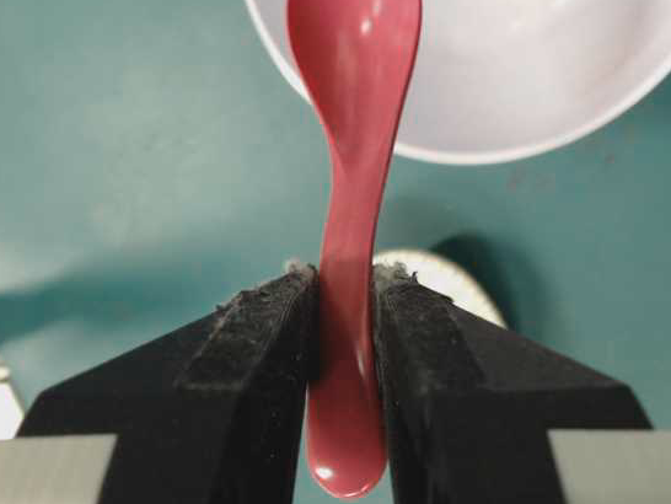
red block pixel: not in the image
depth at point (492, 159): 9.5in
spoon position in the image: (357, 132)
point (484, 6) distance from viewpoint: 11.3in
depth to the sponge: not in the image
